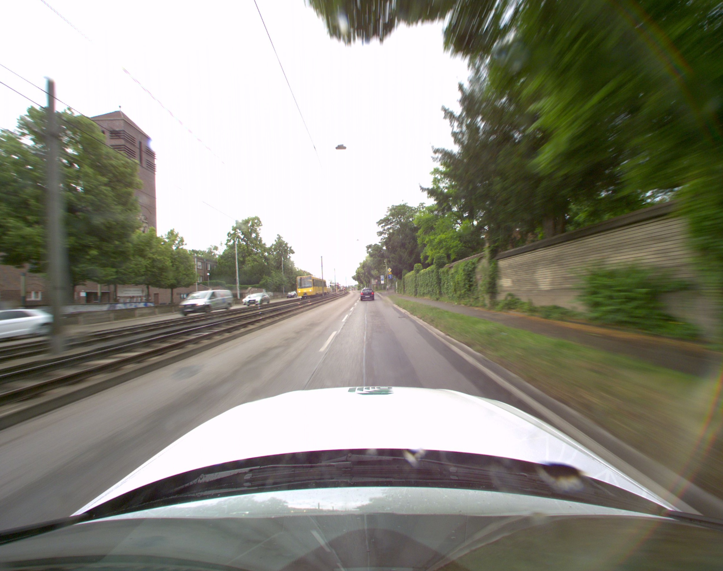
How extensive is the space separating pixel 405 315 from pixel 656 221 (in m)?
9.59

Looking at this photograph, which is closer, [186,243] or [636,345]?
[636,345]

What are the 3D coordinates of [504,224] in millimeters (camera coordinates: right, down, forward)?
(4873, -2067, 9562)

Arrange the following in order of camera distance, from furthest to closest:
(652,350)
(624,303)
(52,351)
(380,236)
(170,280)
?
(380,236) → (170,280) → (52,351) → (624,303) → (652,350)

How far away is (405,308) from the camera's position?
16347mm

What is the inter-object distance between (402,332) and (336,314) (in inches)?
310

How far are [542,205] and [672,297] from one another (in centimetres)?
341

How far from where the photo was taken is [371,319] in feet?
42.9

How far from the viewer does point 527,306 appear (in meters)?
10.1

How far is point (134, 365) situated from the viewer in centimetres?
580

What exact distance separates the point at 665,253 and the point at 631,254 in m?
0.71

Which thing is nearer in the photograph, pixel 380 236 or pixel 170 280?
pixel 170 280

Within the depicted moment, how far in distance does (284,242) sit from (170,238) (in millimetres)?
36107

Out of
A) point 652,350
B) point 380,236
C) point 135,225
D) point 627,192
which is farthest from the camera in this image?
point 380,236

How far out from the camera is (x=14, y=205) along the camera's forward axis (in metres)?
18.2

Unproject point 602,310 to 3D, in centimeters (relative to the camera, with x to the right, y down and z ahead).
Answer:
(599, 67, 686)

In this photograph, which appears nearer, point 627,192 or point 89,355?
point 627,192

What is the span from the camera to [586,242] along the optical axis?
7731mm

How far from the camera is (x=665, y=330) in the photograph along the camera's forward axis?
545 cm

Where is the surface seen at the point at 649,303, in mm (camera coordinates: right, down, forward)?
(6354, 441, 6068)

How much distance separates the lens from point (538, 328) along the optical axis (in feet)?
24.7

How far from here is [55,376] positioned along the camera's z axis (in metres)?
5.53

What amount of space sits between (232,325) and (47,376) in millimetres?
7286
